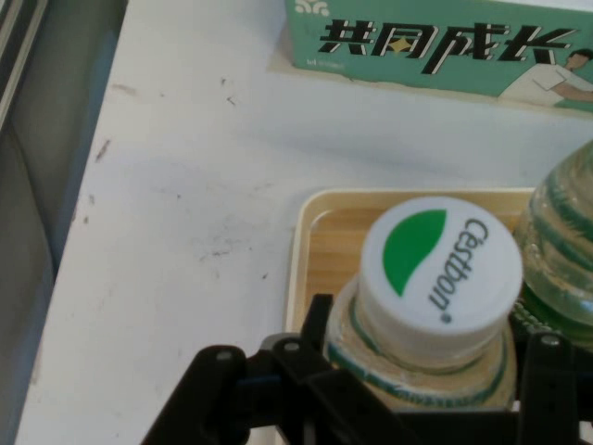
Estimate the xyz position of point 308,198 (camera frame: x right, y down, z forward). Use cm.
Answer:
(0.7, -1.5, 36.8)

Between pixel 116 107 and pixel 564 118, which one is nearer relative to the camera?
pixel 564 118

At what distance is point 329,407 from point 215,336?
23.9 cm

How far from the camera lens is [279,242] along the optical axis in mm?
357

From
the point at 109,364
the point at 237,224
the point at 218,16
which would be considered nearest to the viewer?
the point at 109,364

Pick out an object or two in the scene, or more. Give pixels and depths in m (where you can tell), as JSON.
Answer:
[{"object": "tray", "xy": [325, 246], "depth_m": 0.348}, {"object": "held bottle", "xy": [438, 269]}]

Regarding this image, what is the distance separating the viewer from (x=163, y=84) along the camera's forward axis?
430mm

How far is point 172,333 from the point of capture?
0.34 metres

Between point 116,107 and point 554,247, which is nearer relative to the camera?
point 554,247

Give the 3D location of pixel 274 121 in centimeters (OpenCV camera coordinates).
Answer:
(-1.6, -7.2, 40.0)

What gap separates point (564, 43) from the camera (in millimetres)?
326

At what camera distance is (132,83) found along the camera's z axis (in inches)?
17.14

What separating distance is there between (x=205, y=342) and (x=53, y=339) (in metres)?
0.10

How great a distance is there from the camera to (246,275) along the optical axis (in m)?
0.35

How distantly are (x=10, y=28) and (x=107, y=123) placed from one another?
18.4cm

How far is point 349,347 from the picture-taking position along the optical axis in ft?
0.46

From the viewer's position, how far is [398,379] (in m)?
0.13

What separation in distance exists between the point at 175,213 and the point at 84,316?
0.282ft
